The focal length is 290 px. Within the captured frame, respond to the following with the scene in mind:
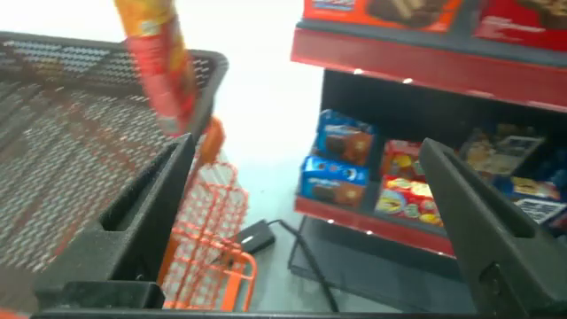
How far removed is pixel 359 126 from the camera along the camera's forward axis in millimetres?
677

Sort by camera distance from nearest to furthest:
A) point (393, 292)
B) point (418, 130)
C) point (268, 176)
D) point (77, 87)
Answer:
point (77, 87) → point (418, 130) → point (393, 292) → point (268, 176)

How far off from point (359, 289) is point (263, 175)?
1.966 ft

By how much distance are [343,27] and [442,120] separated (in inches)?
15.78

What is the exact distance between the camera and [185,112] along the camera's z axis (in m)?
0.38

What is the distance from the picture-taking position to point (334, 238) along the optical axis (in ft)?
3.35

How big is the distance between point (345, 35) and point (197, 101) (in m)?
0.21

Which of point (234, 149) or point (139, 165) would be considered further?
point (234, 149)

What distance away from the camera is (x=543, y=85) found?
30.5cm

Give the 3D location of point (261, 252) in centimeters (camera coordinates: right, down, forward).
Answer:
(-7.8, 32.5, 106.0)

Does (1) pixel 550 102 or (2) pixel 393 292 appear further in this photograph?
(2) pixel 393 292

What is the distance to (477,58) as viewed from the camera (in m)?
0.32

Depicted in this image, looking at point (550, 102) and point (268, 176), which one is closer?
point (550, 102)

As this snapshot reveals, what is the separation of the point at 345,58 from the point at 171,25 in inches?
7.80

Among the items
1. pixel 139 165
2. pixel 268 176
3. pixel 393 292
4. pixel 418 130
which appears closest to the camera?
pixel 139 165

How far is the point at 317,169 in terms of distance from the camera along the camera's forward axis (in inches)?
23.32

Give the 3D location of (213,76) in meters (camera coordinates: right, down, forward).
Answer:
(-0.091, -0.114, 0.381)

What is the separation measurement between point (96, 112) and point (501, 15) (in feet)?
1.81

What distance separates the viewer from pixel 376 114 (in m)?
0.70

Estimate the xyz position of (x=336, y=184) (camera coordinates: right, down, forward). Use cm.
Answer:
(10.9, 4.4, 59.5)

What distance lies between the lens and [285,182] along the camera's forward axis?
49.29 inches

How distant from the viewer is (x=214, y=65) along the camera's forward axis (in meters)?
0.41

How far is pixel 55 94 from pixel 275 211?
0.84 m
